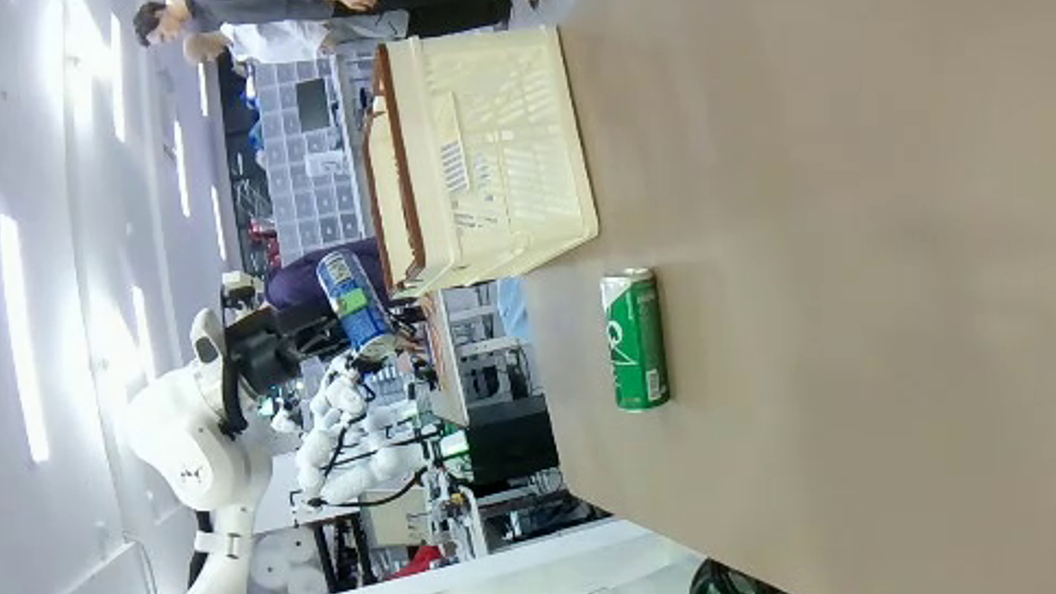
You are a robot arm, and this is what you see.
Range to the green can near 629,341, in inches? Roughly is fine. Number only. 29
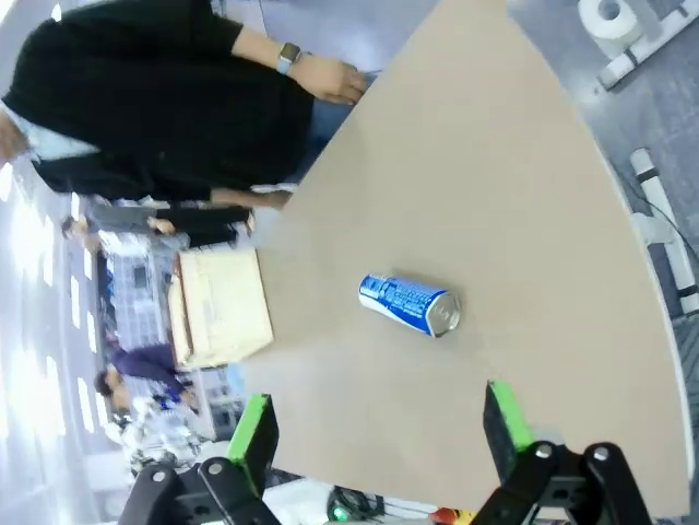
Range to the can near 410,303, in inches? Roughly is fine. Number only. 16
